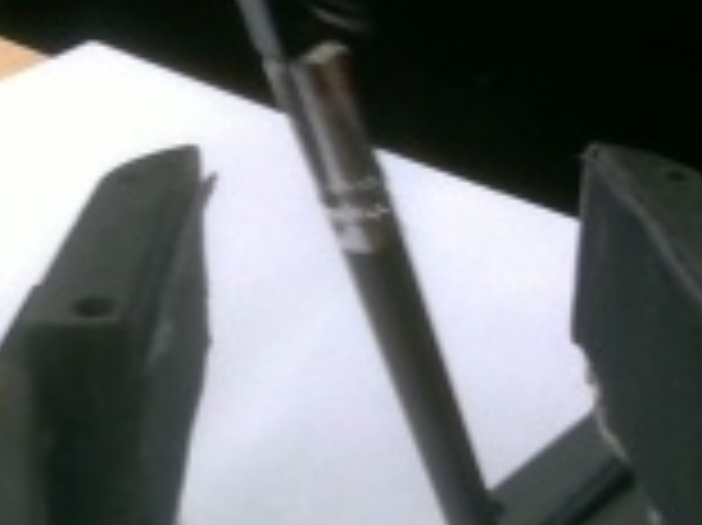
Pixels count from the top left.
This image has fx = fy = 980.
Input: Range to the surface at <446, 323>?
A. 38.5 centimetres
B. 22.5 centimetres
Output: A
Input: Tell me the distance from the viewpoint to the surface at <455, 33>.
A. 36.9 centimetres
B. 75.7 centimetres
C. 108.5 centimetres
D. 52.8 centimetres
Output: C
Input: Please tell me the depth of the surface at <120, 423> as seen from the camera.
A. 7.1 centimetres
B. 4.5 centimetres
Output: A
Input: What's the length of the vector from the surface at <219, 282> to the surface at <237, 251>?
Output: 2.4 centimetres
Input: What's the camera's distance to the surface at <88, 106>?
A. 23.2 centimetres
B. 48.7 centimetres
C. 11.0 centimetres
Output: B
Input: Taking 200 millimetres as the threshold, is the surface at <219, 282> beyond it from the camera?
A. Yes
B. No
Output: A
